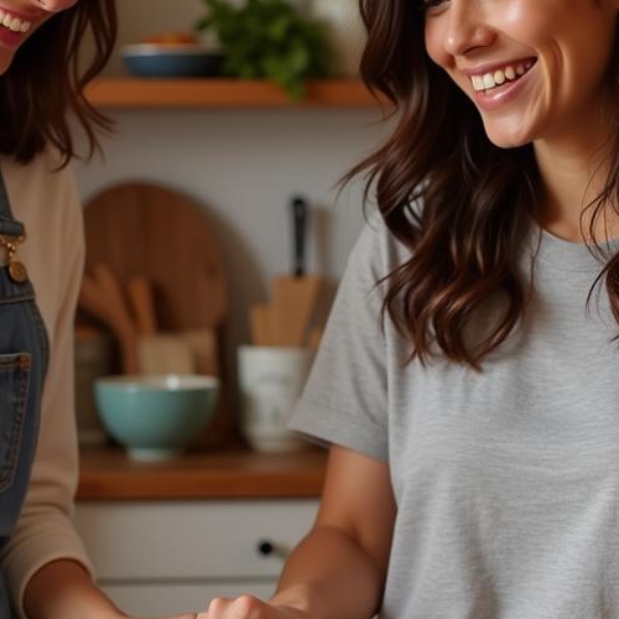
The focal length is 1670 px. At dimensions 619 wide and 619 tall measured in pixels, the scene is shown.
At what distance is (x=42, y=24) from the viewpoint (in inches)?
70.9

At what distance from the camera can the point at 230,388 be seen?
358 cm

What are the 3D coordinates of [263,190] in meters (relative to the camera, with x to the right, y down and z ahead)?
(-0.10, -0.26, 3.59)

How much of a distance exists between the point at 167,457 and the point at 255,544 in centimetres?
29

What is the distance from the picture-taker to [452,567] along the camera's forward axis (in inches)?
64.0

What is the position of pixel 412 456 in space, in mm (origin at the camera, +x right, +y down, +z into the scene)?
(105, 149, 1693)

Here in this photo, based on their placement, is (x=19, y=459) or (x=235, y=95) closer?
(x=19, y=459)

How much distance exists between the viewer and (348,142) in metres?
3.60

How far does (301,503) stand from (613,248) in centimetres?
143

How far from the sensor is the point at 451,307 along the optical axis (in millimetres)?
1696

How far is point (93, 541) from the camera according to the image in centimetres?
297

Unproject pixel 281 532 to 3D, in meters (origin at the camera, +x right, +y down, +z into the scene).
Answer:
(-0.05, 0.40, 3.01)

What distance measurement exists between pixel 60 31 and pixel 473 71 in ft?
1.53

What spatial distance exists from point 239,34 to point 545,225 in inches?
66.8

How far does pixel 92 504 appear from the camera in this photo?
9.75 ft

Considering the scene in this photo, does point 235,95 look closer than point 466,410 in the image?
No

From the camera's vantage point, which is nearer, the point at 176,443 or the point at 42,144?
the point at 42,144

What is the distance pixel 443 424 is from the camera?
5.52 feet

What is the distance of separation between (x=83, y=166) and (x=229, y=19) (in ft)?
1.52

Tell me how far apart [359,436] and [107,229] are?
1843 mm

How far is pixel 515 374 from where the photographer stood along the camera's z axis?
167 cm
